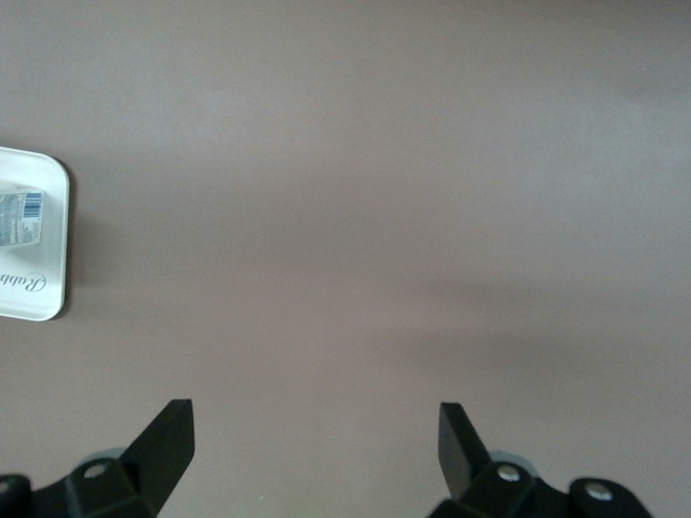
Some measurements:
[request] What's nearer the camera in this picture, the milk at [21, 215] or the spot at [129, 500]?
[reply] The spot at [129, 500] is closer to the camera.
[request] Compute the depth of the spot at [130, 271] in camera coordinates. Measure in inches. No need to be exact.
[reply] It's about 22 in away.
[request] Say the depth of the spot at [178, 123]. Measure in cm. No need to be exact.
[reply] Estimated at 52 cm.
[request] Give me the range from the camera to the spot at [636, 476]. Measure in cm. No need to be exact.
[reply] Around 62 cm.
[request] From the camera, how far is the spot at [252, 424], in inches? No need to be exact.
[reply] I'd estimate 23 in.
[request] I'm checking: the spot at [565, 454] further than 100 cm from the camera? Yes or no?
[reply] No.
